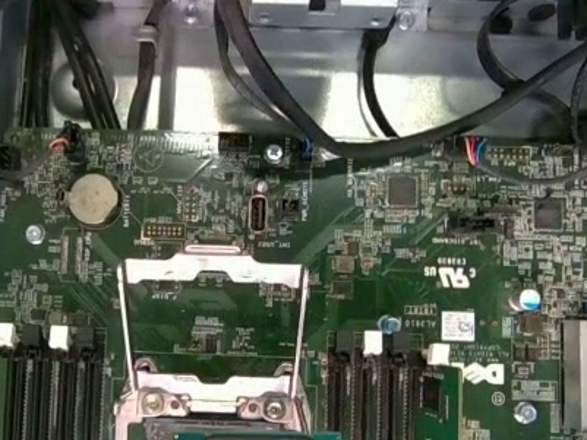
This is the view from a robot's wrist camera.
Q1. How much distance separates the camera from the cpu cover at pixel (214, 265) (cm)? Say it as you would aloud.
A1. Twenty-three centimetres.

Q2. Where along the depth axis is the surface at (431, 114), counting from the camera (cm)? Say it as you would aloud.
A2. Twenty-six centimetres.

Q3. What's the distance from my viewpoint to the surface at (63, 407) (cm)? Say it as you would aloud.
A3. Twenty-one centimetres.

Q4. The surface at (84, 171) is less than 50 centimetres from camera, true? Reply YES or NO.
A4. YES.

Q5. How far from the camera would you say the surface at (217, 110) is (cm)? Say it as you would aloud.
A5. Twenty-five centimetres.

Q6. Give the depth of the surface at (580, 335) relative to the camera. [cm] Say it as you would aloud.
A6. Twenty-three centimetres.

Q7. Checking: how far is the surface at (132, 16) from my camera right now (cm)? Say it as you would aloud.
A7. Twenty-six centimetres.

